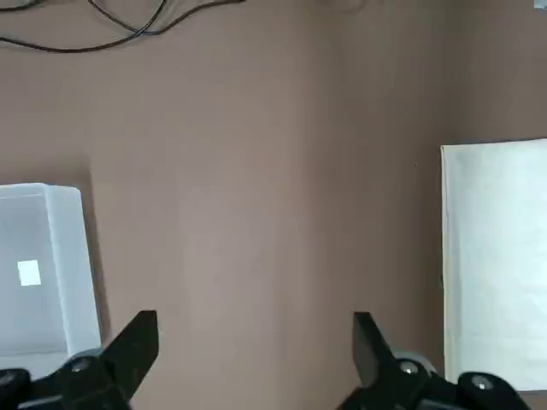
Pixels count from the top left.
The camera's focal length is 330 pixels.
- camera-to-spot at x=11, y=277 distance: 59.8 centimeters
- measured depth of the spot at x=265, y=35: 57.3 centimeters
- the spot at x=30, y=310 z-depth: 60.3 centimeters
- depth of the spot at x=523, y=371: 61.5 centimeters
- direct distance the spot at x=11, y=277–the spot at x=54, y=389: 66.2 centimeters
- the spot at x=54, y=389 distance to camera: 9.1 centimeters
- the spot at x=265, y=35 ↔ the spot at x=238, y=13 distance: 6.1 centimeters
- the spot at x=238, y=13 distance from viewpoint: 57.0 centimeters
